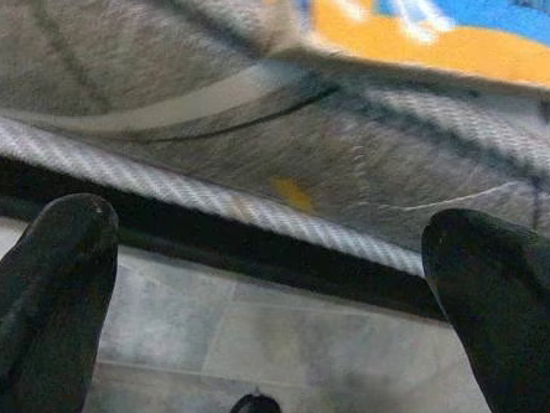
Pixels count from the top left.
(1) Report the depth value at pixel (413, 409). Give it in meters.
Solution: 0.674 m
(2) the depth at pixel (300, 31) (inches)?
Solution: 3.6 in
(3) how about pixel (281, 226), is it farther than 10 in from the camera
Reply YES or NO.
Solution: NO
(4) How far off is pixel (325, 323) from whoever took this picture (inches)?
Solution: 24.3 in
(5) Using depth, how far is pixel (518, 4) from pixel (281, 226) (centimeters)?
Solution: 9.6 cm
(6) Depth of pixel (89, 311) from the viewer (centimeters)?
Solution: 8.2 cm
